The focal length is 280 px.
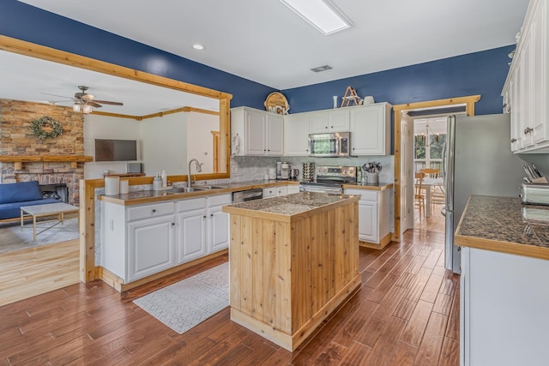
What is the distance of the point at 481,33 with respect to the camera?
3.20 metres

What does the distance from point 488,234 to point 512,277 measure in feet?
0.69

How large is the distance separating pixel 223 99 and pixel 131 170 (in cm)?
535

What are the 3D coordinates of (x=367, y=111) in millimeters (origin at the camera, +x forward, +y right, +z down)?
(4410, 1457, -1115)

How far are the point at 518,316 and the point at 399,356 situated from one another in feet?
3.11

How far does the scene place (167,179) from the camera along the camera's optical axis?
12.5ft

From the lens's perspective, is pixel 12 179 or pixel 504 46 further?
pixel 12 179

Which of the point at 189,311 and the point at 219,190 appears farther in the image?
the point at 219,190

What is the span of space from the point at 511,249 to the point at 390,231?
3.53m

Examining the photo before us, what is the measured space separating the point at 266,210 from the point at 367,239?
2.68 m

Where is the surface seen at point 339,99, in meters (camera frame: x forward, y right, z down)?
(4.98, 1.14, -1.47)

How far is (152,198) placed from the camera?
292 cm

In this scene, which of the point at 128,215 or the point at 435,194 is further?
the point at 435,194

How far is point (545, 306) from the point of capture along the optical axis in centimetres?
109

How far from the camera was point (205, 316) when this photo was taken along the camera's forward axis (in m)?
2.34

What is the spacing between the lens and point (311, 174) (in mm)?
5395

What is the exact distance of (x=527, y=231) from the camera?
1.36 m

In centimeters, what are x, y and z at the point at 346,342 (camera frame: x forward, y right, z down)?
(201, 52, 114)

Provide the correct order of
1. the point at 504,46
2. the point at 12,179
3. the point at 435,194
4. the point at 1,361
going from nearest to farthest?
the point at 1,361
the point at 504,46
the point at 12,179
the point at 435,194

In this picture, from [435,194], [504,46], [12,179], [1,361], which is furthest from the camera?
[435,194]

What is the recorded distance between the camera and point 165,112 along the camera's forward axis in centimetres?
799

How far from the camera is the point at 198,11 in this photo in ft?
8.98

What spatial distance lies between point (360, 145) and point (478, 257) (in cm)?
345
